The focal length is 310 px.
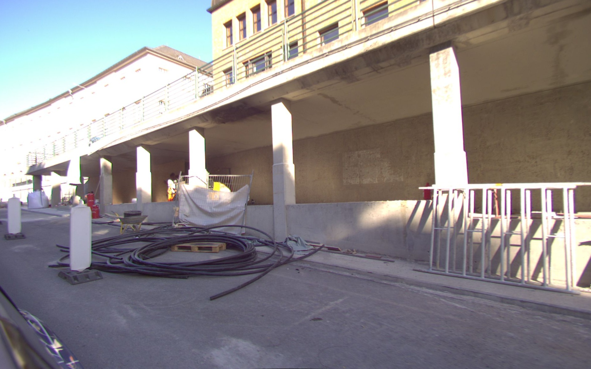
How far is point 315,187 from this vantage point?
43.4 feet

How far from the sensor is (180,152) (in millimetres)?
16163

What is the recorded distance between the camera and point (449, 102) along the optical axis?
5487 mm

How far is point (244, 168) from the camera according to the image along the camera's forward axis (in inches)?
638

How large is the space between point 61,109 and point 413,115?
52379mm

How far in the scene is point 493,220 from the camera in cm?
488

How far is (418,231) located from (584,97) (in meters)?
6.24

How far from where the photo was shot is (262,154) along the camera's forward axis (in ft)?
50.4

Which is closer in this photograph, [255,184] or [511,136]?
[511,136]

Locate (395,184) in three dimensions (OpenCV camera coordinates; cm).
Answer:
(374, 3, 1097)

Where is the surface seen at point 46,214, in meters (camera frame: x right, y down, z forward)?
(-14.47, 1.77, 18.16)

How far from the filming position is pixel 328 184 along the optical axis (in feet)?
42.1

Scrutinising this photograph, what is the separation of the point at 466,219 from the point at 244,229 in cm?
580

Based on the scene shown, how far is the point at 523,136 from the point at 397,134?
3627 mm

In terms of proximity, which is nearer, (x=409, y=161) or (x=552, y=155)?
(x=552, y=155)

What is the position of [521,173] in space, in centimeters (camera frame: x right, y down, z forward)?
(649, -26, 864)

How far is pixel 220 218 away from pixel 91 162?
40.7 ft

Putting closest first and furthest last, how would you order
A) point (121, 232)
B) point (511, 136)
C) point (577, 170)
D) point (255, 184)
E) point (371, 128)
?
point (577, 170) → point (511, 136) → point (121, 232) → point (371, 128) → point (255, 184)

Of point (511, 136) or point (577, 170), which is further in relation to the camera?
point (511, 136)

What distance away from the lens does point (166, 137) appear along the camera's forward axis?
1225 cm

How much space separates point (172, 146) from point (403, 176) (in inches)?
409

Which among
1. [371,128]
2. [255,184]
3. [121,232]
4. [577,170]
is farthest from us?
[255,184]

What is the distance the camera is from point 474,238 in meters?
5.03
